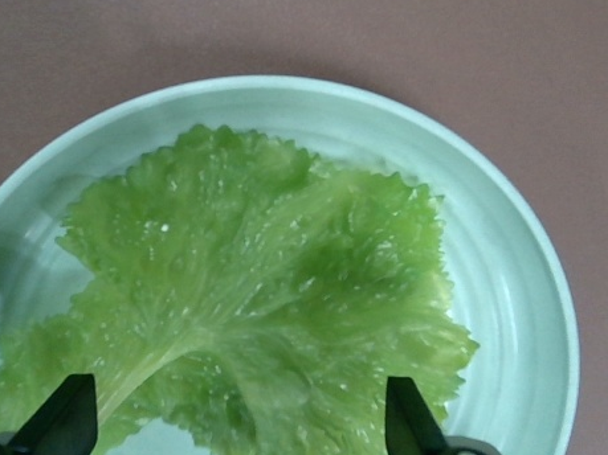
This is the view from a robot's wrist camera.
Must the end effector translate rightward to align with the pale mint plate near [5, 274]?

no

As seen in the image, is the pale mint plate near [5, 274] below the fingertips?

No.

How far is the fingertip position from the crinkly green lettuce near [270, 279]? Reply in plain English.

From the end effector fingertips to the crinkly green lettuce near [270, 279] it is 46 millimeters.

